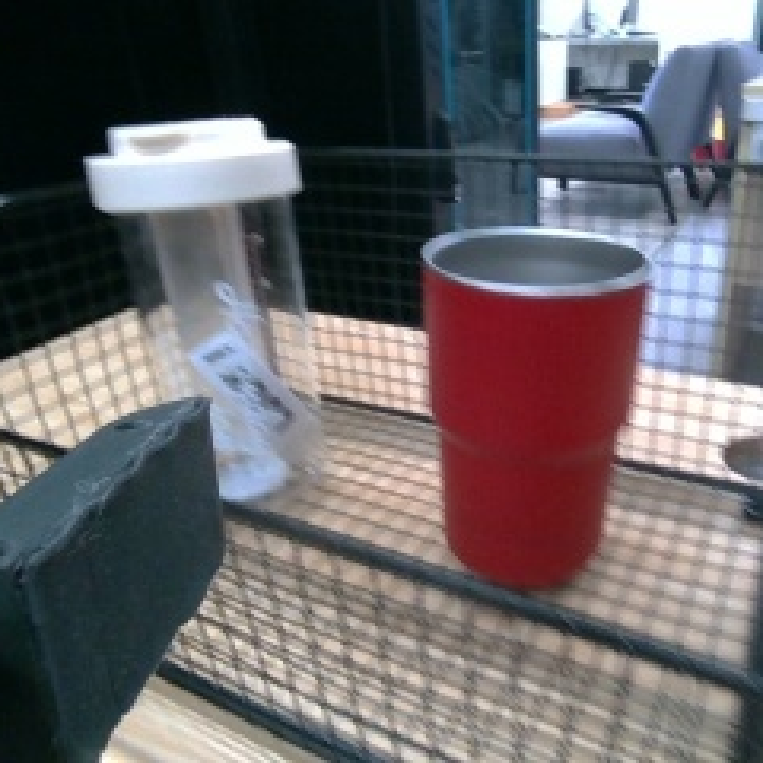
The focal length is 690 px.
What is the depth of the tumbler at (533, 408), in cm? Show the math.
Real size ≈ 7.3 cm
Edge pixels: (430, 408), (627, 408)
Size in pixels = 627 - 430 = 197 px
Distance from the camera = focal length · real size / size in pixels = 690 · 7.3 / 197 = 25.6 cm
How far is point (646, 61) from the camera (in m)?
4.611
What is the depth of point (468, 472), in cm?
26.3
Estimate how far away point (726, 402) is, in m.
0.446
